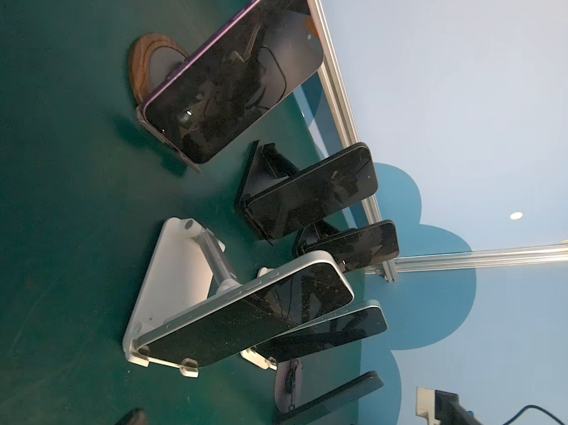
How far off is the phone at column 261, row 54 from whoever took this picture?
Estimated at 20.9 centimeters.
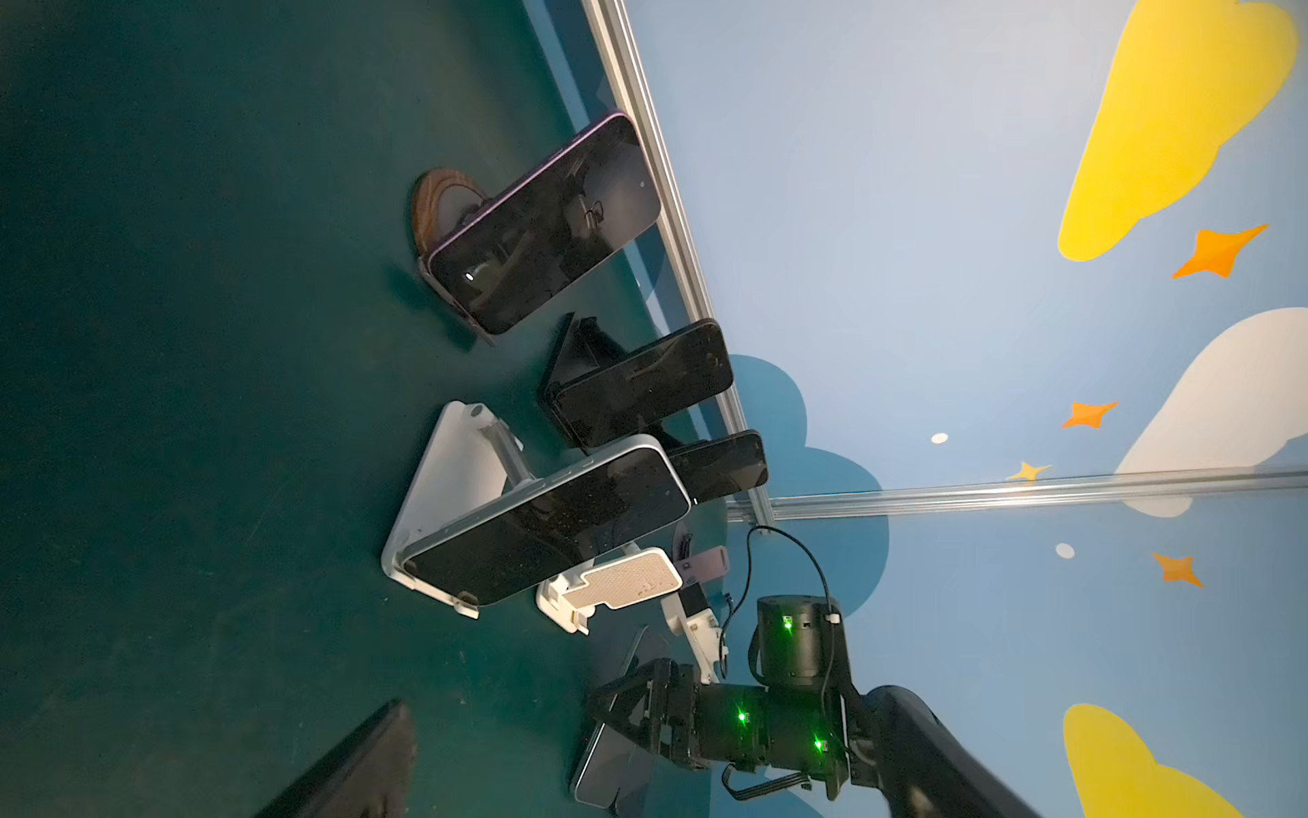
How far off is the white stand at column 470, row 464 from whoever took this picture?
Estimated at 28.8 centimeters.
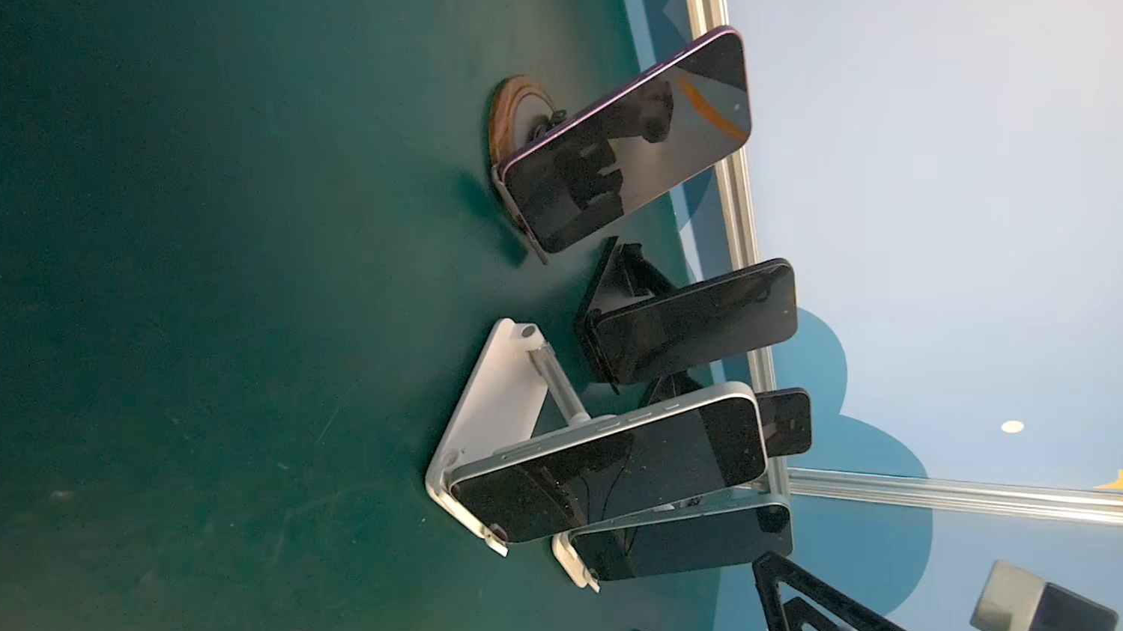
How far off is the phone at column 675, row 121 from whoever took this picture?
Estimated at 27.2 centimeters.
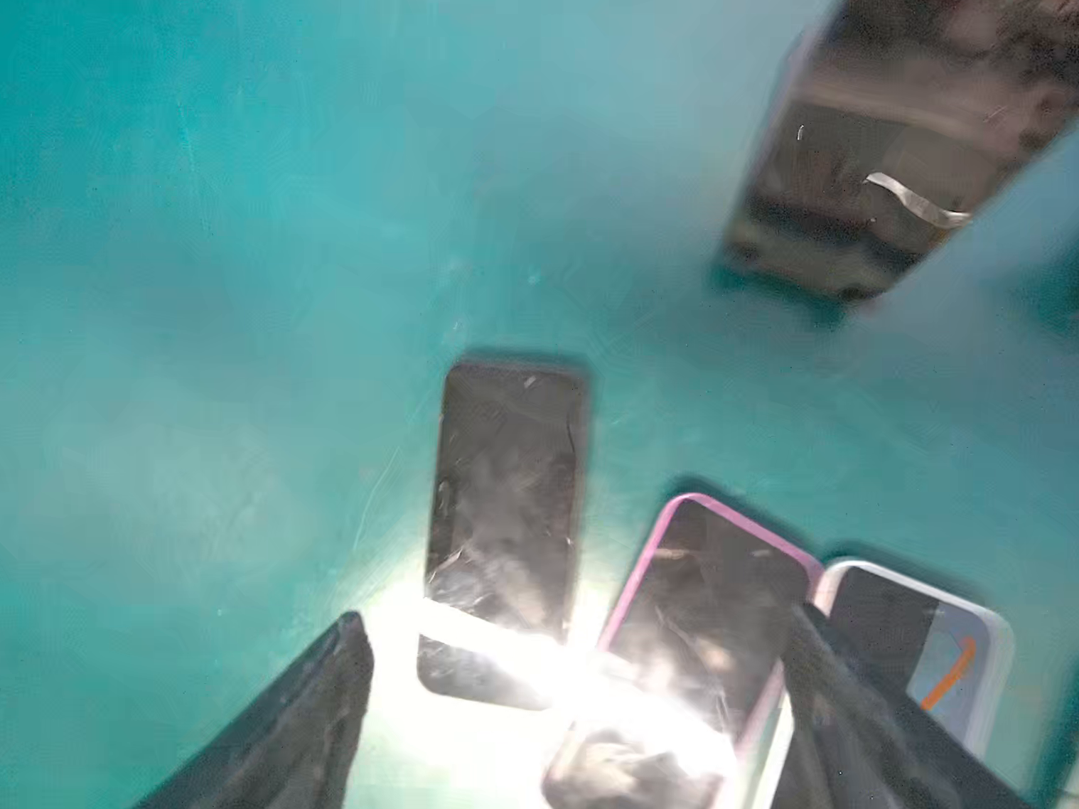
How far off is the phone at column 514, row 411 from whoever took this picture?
Estimated at 23.6 centimeters.
